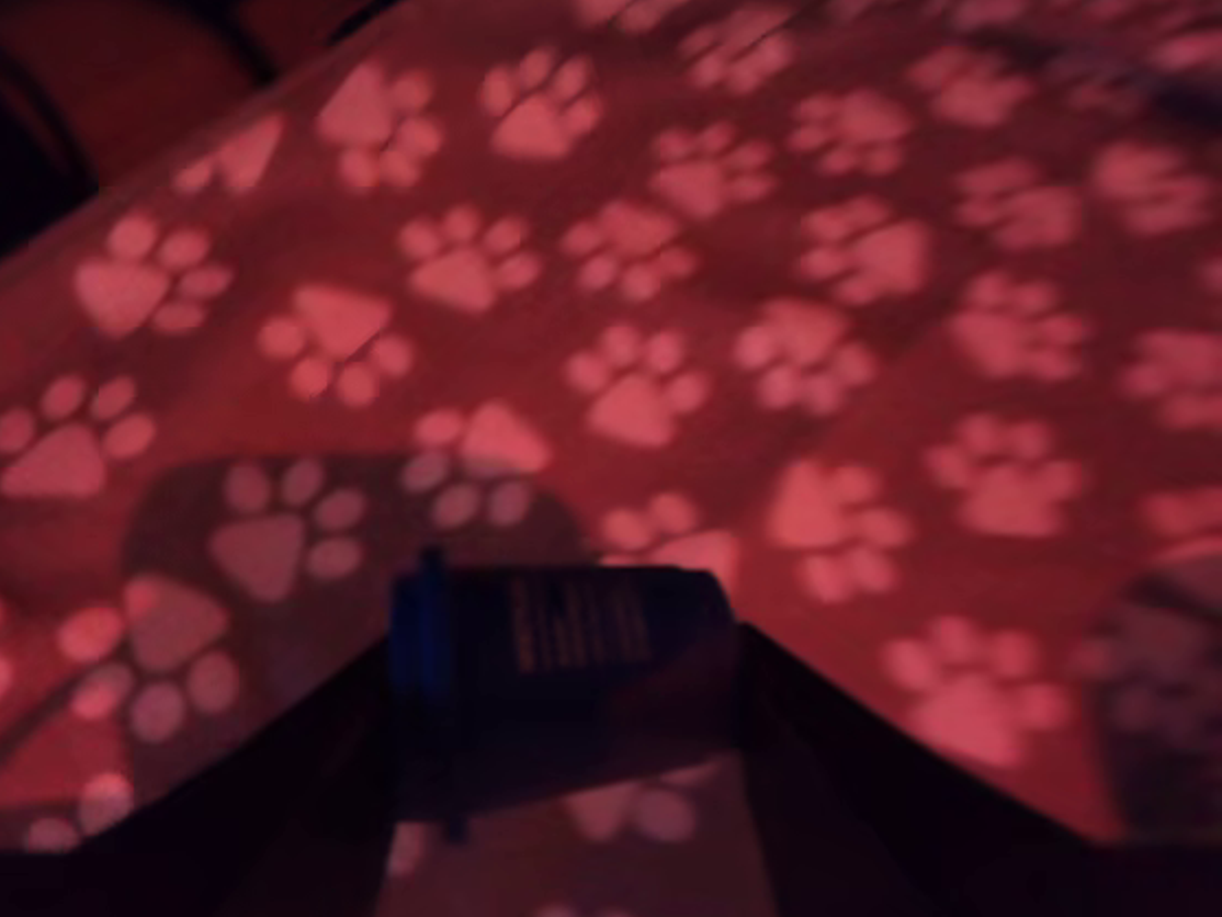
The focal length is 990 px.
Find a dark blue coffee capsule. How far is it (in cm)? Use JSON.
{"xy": [551, 683], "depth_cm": 11.0}
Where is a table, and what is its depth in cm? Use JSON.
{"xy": [742, 301], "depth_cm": 25.0}
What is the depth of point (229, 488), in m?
0.213
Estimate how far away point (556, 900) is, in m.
0.185
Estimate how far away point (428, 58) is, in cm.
25.5
